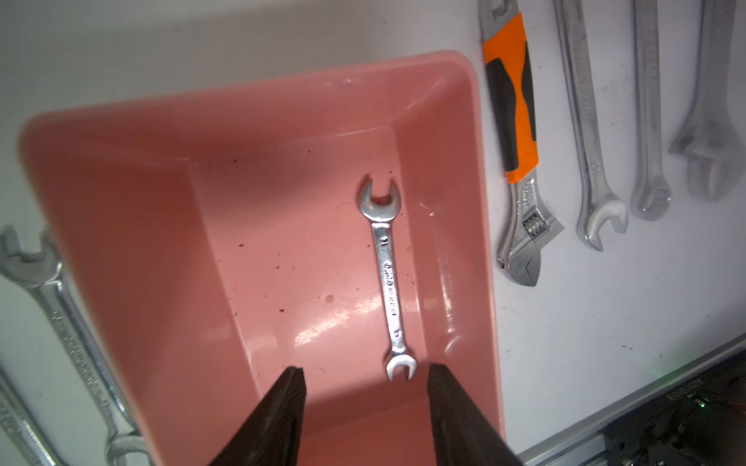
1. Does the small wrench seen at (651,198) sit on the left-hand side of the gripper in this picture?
Nope.
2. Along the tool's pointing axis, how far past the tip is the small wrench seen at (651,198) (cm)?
About 15.4 cm.
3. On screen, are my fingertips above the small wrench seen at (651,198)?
Nope.
